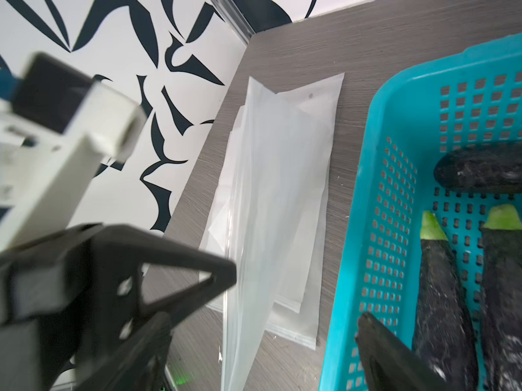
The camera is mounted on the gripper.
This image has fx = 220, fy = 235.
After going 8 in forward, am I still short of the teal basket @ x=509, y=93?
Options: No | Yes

No

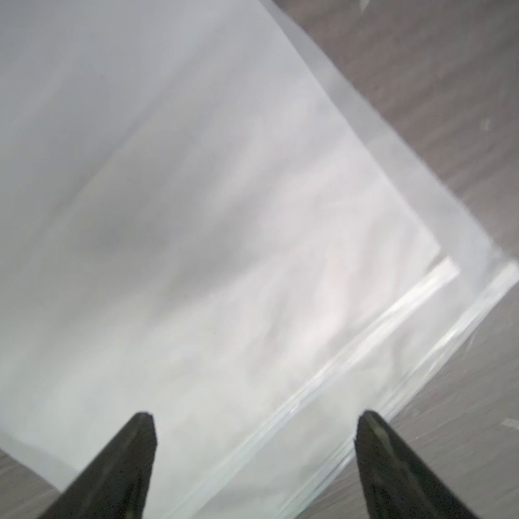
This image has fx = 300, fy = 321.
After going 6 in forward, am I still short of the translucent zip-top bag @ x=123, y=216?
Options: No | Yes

No

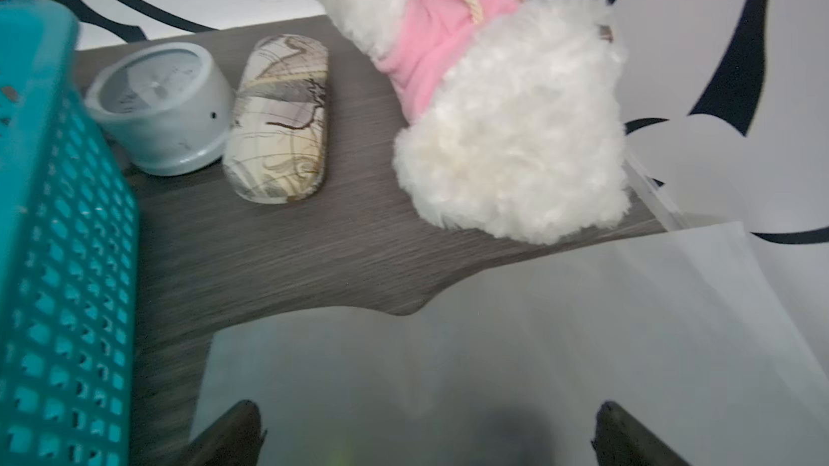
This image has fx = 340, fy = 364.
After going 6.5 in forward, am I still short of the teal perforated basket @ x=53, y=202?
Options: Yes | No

No

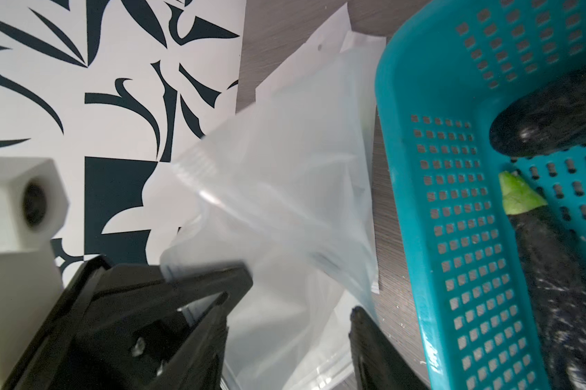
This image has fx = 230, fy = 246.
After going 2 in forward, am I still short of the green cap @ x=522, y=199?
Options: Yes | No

Yes

